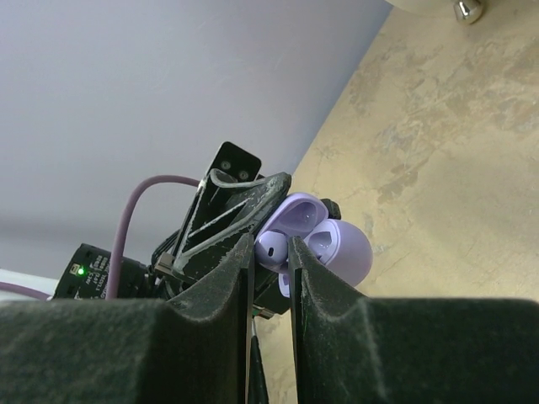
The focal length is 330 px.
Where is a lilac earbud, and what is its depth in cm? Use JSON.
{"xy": [272, 243], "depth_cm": 14.4}
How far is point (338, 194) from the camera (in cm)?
47.5
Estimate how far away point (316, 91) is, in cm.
63.5
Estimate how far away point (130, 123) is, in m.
0.61
